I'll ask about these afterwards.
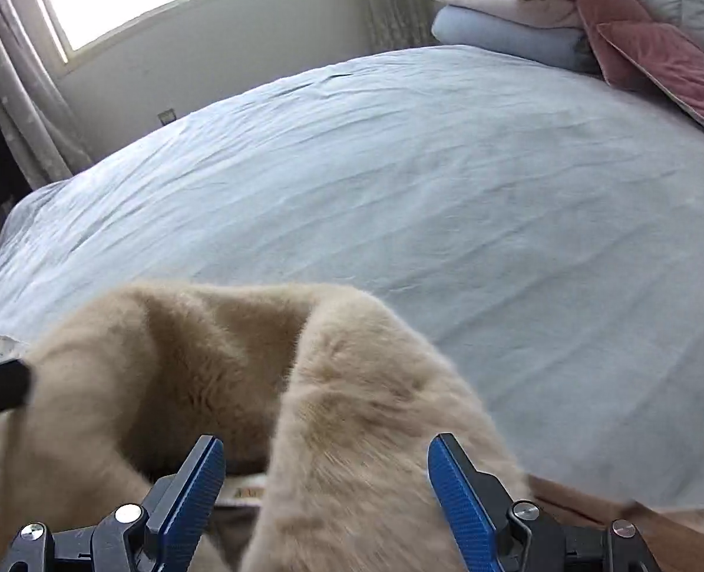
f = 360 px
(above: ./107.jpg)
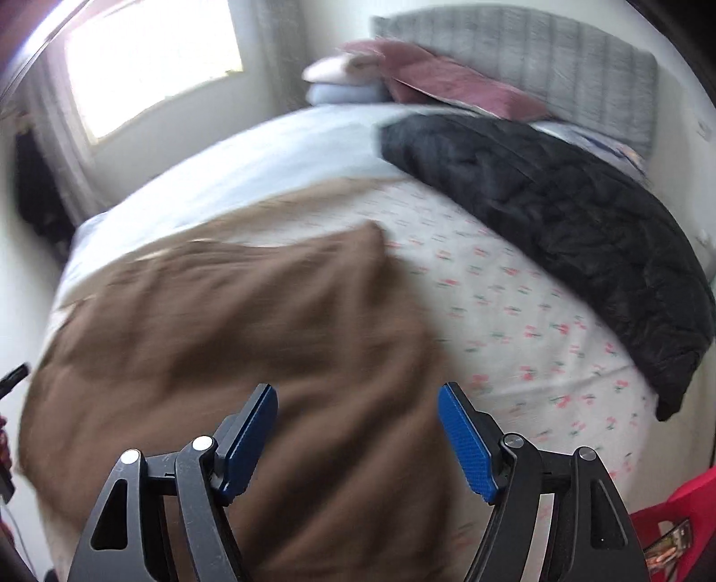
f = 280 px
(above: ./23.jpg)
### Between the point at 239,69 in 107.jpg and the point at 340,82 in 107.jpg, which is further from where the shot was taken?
the point at 239,69 in 107.jpg

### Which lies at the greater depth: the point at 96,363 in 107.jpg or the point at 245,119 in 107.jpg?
the point at 245,119 in 107.jpg

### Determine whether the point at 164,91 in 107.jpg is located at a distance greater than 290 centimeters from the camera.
no

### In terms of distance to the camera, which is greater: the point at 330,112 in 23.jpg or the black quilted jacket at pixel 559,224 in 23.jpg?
the point at 330,112 in 23.jpg

